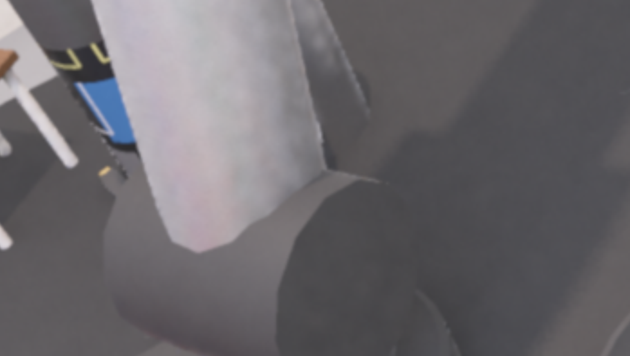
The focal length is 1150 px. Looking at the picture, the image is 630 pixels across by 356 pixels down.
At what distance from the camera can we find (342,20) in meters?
0.842

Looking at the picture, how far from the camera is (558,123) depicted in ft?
2.237

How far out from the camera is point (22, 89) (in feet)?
2.607

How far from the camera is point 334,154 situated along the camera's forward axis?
29.05 inches

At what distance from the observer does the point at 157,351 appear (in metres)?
0.671

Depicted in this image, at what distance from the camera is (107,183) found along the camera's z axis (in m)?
0.796
